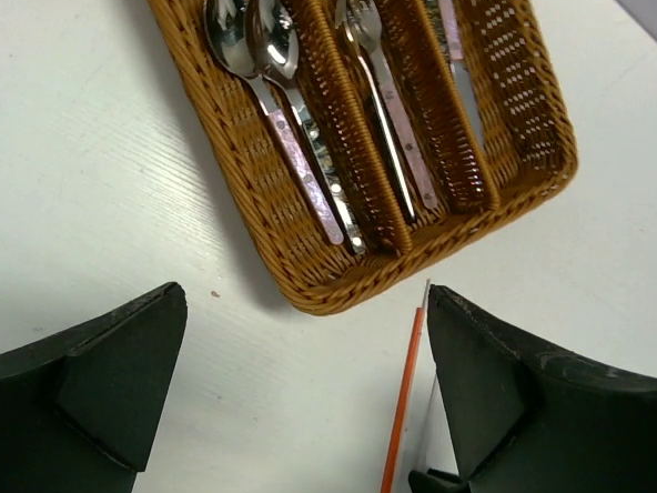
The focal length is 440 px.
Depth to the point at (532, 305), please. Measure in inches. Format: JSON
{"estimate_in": 17.6}
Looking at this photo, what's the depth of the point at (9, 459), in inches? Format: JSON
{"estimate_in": 2.6}
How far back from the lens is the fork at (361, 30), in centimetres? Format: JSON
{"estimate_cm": 36.0}
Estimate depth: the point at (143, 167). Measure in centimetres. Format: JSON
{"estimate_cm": 31.6}
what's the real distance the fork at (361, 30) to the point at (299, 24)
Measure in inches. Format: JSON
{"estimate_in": 2.2}
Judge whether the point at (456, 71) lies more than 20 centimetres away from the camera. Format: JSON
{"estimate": true}
